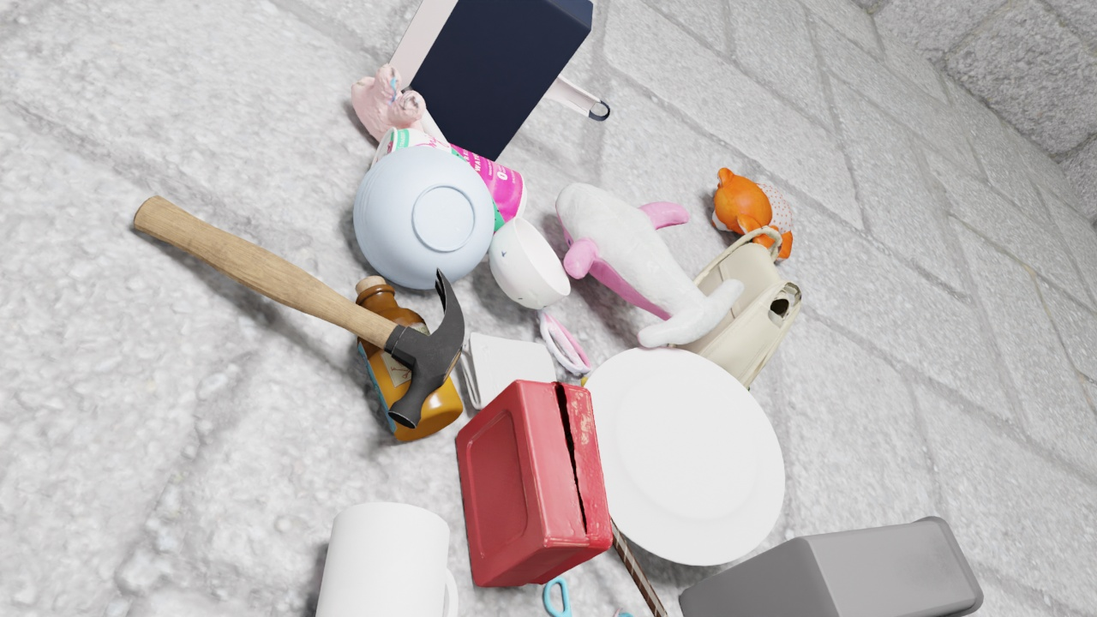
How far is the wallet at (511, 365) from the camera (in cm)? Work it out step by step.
Endpoints: (460, 368), (555, 368)
True size ≈ 9.9 cm
Size in the image = 555 − 460 = 95 px
Focal length ≈ 790 px
Distance from the camera = focal length × true size ÷ size in the image = 790 × 9.9 ÷ 95 = 82.3 cm
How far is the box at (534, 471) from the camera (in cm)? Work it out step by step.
Endpoints: (533, 381), (533, 584)
True size ≈ 18.2 cm
Size in the image = 584 − 381 = 203 px
Distance from the camera = focal length × true size ÷ size in the image = 790 × 18.2 ÷ 203 = 70.8 cm
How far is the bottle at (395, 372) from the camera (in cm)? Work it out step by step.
Endpoints: (364, 277), (433, 434)
True size ≈ 16.0 cm
Size in the image = √((433 − 364)² + (434 − 277)²) = 171 px
Distance from the camera = focal length × true size ÷ size in the image = 790 × 16.0 ÷ 171 = 73.9 cm
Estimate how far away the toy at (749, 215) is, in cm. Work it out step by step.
Endpoints: (713, 196), (793, 236)
True size ≈ 14.4 cm
Size in the image = √((793 − 713)² + (236 − 196)²) = 89 px
Distance from the camera = focal length × true size ÷ size in the image = 790 × 14.4 ÷ 89 = 127.8 cm
